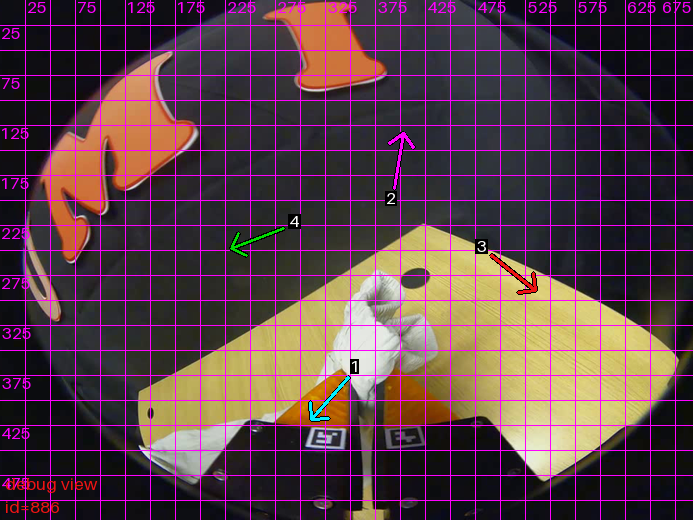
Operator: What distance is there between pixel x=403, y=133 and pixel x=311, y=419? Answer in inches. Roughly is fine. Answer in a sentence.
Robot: The real-world distance between pixel x=403, y=133 and pixel x=311, y=419 is approximately 20 inches.
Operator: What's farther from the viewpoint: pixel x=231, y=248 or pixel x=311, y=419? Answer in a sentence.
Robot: Comparing how far pixel x=231, y=248 and pixel x=311, y=419 are from the camera, the farther is pixel x=231, y=248.
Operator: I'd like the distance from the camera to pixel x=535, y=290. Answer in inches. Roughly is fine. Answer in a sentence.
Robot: Relative to the camera, pixel x=535, y=290 sits at a depth of 9 inches.
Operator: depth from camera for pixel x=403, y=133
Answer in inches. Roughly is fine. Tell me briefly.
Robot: The camera depth at pixel x=403, y=133 is 16 inches.
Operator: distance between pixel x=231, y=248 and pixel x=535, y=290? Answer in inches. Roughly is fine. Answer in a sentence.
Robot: A string stretched from pixel x=231, y=248 to pixel x=535, y=290 would measure 20 inches.
